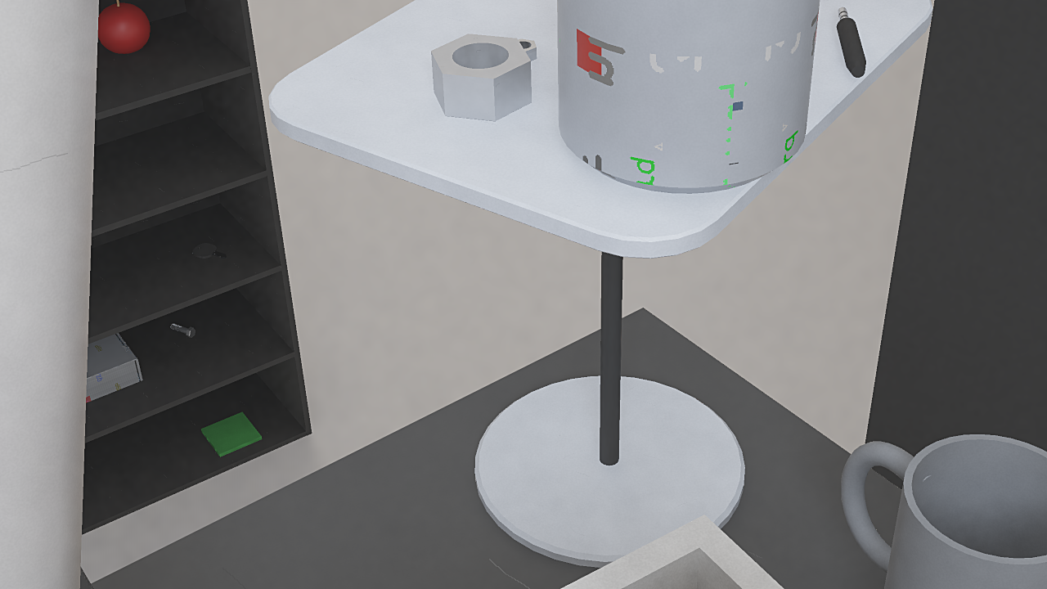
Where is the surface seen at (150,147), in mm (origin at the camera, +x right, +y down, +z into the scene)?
(-458, -180, 1758)

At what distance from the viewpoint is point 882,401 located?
1.020 metres

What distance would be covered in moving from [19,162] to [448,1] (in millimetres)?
257

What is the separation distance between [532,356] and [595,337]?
1316 mm

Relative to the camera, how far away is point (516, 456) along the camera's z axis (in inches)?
26.96

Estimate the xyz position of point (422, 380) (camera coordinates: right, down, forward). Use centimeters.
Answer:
(-14.4, 12.3, 204.6)

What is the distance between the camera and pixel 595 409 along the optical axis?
0.711 metres

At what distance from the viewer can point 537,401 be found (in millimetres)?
717

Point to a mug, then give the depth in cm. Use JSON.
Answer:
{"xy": [964, 505], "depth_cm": 58.5}

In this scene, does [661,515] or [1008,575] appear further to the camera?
[661,515]

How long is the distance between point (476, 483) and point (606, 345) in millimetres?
98

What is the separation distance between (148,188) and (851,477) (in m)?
1.242

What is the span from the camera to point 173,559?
64.7 centimetres

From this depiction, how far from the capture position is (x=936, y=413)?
3.212 feet

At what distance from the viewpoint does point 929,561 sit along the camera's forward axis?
530 mm

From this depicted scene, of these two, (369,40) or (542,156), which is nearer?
(542,156)

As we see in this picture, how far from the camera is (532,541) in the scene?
64.1cm

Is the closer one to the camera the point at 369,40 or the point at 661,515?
the point at 369,40
